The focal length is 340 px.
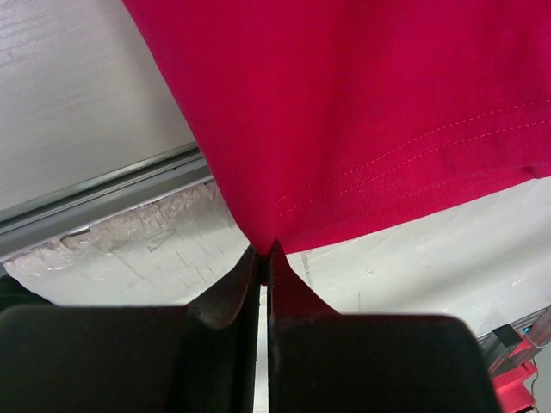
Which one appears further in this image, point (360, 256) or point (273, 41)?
point (360, 256)

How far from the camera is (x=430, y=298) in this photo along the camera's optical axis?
354 millimetres

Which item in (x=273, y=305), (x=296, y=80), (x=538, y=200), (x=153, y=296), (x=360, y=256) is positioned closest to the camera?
(x=273, y=305)

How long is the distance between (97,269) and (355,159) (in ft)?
0.41

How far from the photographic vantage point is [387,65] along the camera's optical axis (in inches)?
4.45

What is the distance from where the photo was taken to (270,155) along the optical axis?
0.402 ft

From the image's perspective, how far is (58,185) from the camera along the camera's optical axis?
133mm

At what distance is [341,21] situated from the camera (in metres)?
0.10

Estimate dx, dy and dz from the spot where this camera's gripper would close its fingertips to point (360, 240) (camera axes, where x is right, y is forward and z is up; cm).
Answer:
(6.0, 7.2, 0.4)

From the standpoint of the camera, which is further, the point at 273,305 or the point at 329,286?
the point at 329,286

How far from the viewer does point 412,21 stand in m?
0.11

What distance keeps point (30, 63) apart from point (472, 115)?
0.15m

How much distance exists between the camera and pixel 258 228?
13.6 cm

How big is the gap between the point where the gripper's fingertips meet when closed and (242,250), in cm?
3.8

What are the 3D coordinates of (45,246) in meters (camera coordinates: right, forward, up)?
(-0.101, 0.141, -0.016)

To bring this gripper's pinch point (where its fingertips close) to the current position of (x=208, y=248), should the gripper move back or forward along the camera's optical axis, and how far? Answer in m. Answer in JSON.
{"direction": "forward", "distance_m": 0.024}

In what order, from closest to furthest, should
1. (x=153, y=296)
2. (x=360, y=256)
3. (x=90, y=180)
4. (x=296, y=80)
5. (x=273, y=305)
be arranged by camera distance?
(x=273, y=305) < (x=296, y=80) < (x=90, y=180) < (x=153, y=296) < (x=360, y=256)

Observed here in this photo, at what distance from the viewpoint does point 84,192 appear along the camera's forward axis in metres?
0.14

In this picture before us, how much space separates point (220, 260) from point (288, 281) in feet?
0.30

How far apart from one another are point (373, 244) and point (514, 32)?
0.14m

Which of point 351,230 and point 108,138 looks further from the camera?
point 351,230

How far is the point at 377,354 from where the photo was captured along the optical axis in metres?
0.03

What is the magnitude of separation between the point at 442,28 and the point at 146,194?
0.13 m

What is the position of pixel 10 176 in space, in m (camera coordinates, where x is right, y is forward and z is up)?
(-0.101, 0.124, 0.012)

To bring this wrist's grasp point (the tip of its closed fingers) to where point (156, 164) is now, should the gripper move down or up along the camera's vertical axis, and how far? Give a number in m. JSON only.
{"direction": "up", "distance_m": 0.043}

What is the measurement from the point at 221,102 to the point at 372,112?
5.4cm

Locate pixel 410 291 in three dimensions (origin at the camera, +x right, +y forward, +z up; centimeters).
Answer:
(12.4, 32.0, -7.8)
